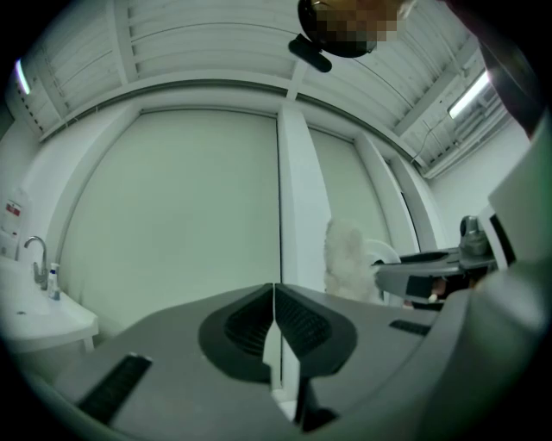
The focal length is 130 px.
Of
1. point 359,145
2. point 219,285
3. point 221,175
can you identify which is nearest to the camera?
point 219,285

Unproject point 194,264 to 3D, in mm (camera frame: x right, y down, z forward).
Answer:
(-391, 215, 558)

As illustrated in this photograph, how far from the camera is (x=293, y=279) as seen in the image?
0.51 meters

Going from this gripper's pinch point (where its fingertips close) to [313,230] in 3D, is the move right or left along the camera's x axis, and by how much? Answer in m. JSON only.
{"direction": "right", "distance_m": 0.169}

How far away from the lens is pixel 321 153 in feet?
3.61

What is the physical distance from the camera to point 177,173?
71.4cm

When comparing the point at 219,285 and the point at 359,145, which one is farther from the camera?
the point at 359,145

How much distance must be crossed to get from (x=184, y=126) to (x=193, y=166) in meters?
0.58

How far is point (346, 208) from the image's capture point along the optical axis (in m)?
0.90

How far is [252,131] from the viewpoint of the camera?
102.0 centimetres

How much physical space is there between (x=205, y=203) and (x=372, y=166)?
151.2cm

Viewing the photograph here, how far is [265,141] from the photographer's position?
39.23 inches

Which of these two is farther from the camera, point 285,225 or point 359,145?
point 359,145

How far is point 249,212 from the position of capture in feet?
2.40

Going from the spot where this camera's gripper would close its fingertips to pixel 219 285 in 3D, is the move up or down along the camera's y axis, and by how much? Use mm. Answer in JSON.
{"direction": "down", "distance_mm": 248}

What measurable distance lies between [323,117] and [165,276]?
1.92 metres

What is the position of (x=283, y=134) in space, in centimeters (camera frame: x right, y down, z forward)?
(6.5, -67.2, 90.5)

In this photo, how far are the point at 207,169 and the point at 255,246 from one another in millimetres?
603

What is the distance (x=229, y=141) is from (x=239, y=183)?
0.44 metres

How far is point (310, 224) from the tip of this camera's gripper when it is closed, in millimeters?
510

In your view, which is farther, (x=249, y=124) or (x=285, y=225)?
(x=249, y=124)

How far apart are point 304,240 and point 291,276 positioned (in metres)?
0.17

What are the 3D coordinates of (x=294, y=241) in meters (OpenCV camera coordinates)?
(0.086, 0.092, 0.565)

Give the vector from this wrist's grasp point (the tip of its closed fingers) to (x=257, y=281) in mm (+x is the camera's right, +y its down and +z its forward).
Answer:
(-92, 239, 482)

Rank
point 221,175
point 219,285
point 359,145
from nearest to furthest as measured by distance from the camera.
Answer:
1. point 219,285
2. point 221,175
3. point 359,145

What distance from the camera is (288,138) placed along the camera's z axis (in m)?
0.84

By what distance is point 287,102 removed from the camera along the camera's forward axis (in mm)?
1062
